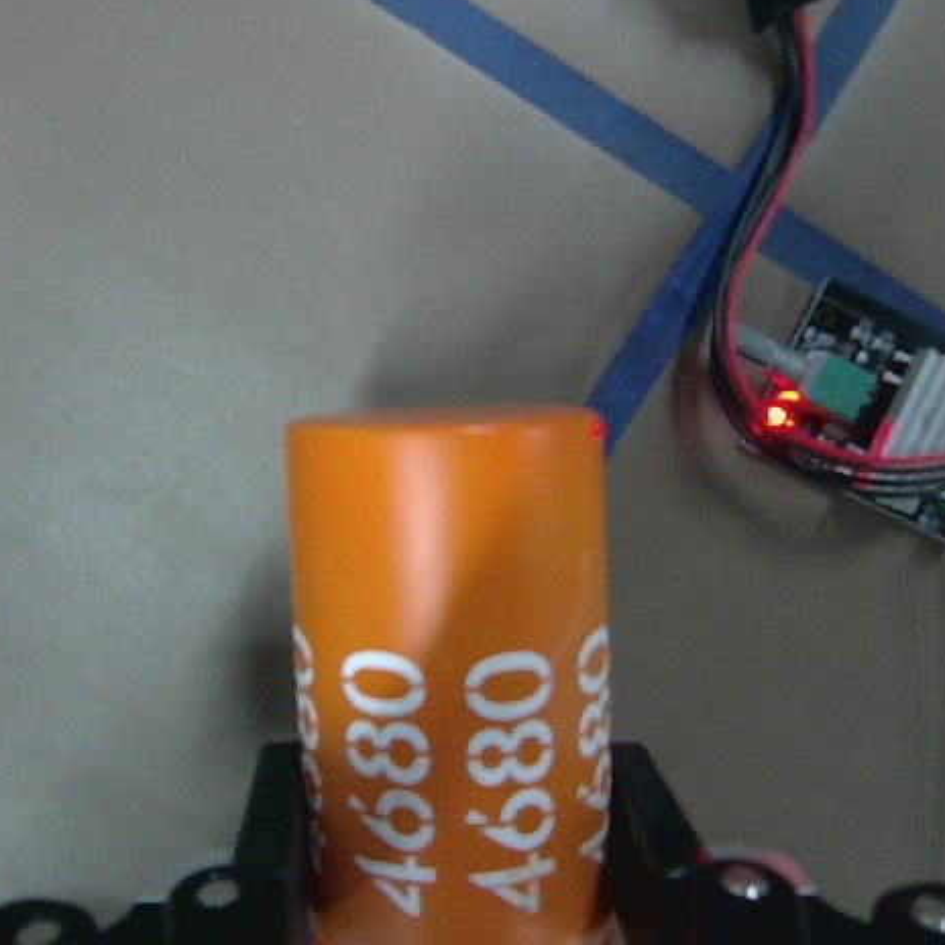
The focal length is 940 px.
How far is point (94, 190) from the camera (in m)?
0.179
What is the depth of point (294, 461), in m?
0.132
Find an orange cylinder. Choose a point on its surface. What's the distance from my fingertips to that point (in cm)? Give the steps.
Where the fingertips would meet: pixel (449, 798), depth ≈ 16.0 cm
Orange cylinder: pixel (449, 526), depth ≈ 11.9 cm
Forward = object depth - fingertip depth = 11.9 - 16.0 = -4.1 cm
Right of the fingertips ≈ -0.3 cm
Down from the fingertips ≈ -4.9 cm
Total distance = sqrt(forward^2 + right^2 + down^2) = sqrt((-4.1)^2 + (-0.3)^2 + (-4.9)^2) = 6.4 cm
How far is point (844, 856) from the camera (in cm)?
20.1
